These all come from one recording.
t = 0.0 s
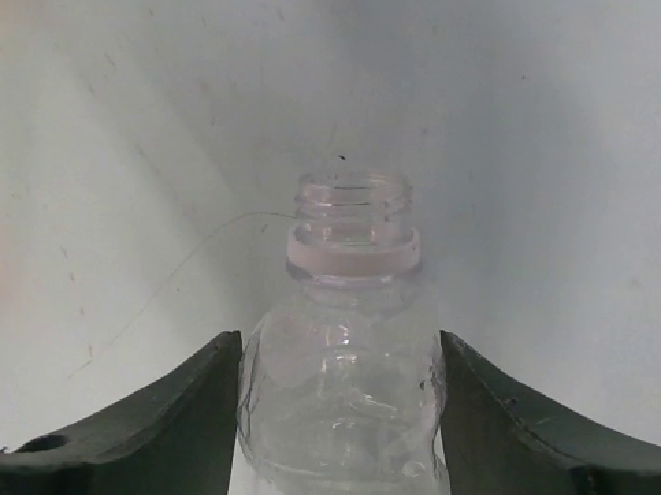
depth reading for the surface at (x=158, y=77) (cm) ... 18.1
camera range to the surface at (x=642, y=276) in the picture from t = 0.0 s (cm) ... 13.8
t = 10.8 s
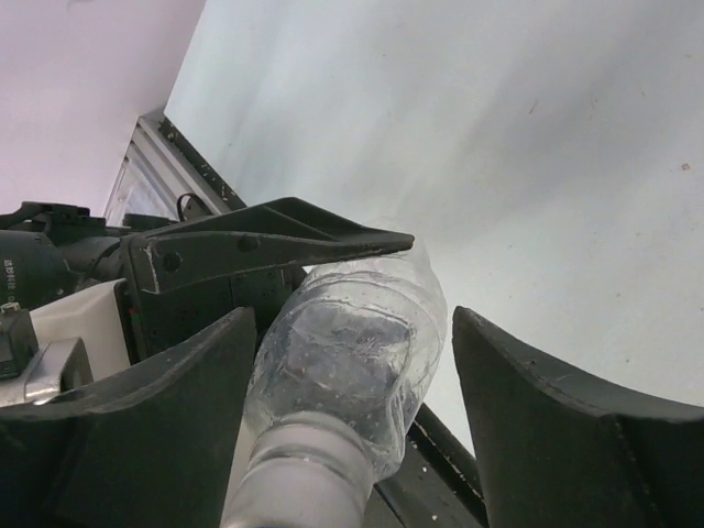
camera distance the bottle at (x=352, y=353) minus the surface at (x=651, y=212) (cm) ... -10.8
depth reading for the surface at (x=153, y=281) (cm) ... 16.7
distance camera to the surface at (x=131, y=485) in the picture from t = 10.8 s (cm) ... 6.9
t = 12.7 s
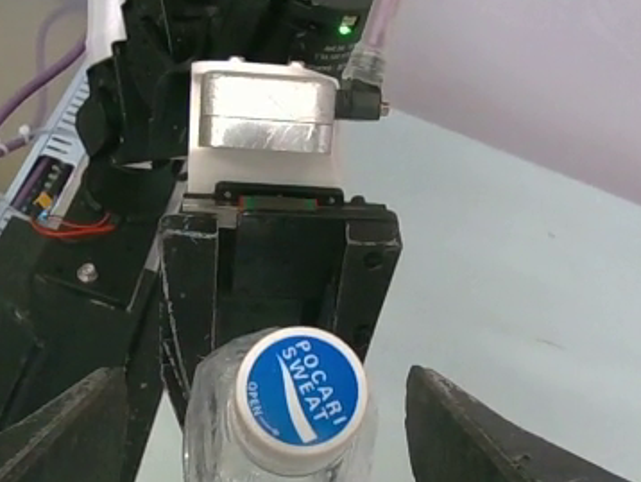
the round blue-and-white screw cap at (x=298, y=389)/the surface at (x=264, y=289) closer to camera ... round blue-and-white screw cap at (x=298, y=389)
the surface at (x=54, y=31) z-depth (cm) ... 67.0
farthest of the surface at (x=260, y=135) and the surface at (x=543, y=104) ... surface at (x=543, y=104)
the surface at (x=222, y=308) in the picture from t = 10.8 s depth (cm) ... 21.1
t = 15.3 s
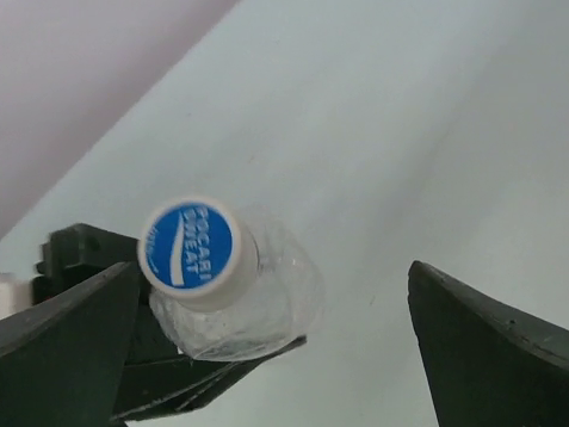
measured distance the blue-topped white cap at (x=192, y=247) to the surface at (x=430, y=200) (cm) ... 39.4
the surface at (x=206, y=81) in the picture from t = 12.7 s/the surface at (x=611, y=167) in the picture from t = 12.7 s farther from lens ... surface at (x=611, y=167) in the picture from t = 12.7 s
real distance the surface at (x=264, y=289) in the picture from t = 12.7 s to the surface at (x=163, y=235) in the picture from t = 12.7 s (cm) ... 5.6
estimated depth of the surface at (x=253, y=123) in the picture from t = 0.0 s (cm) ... 17.1
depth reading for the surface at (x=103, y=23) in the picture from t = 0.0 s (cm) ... 18.3
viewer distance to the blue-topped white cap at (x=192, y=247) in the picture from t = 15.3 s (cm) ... 13.2
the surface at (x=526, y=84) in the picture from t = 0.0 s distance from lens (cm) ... 13.7
